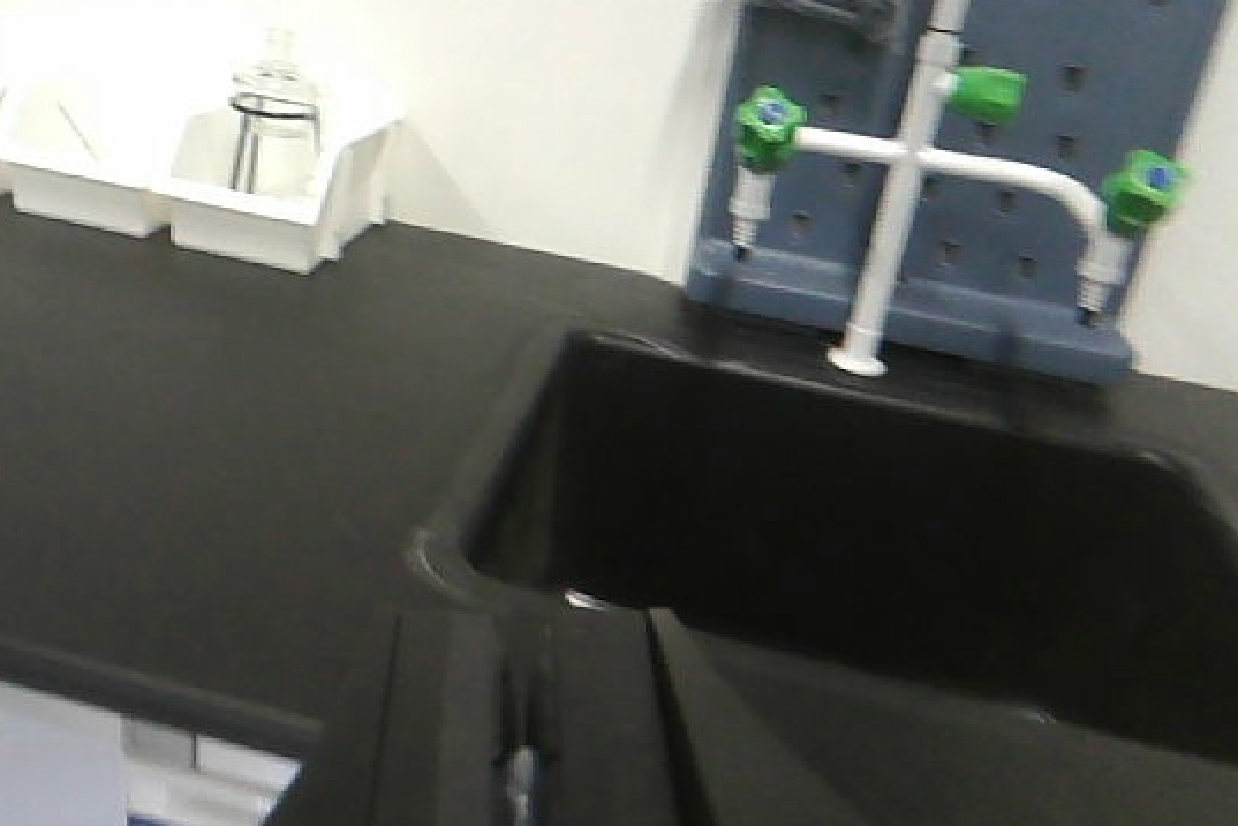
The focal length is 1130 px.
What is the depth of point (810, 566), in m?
0.99
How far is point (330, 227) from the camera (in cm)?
104.3
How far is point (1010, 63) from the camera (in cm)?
100.1
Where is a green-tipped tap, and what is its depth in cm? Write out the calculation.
Pixel: (768, 118)
Endpoints: (740, 155), (794, 102)
Size in pixels = sqrt((794 - 740)^2 + (155 - 102)^2) = 76 px
Actual size ≈ 5.0 cm
Distance = focal length * actual size / size in pixels = 1130 * 5.0 / 76 = 74.3 cm
